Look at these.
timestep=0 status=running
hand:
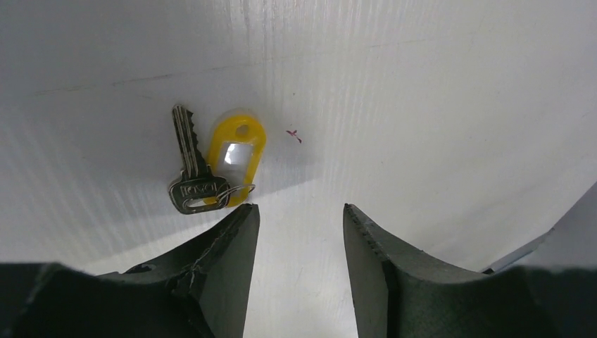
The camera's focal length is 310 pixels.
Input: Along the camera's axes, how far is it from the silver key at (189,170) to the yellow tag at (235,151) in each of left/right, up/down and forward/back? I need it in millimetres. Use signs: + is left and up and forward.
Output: (-18, 8, 5)
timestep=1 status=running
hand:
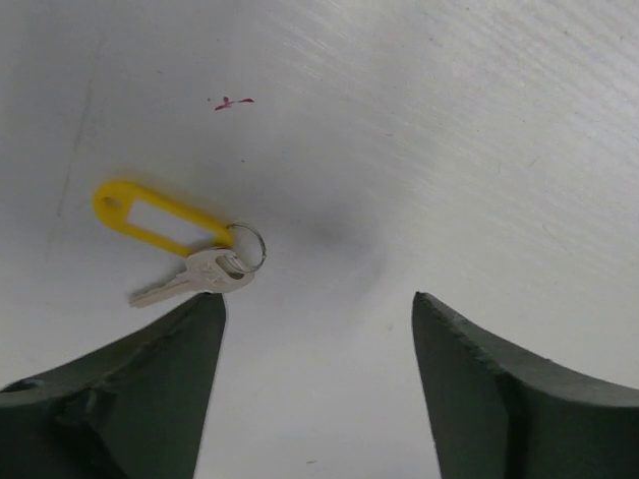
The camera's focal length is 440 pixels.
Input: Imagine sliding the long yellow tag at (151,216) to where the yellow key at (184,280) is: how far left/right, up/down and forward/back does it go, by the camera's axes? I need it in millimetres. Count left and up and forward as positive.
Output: (-5, -24, 22)
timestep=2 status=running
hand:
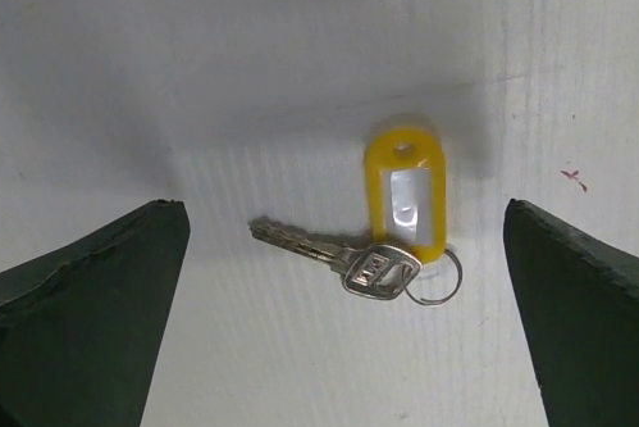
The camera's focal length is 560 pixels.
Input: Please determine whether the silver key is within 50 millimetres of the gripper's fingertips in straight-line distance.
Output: Yes.
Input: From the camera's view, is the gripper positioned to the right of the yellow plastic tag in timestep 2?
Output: No.
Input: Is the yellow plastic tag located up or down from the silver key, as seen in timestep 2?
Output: up
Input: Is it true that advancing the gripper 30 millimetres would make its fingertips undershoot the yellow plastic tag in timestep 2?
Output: No.
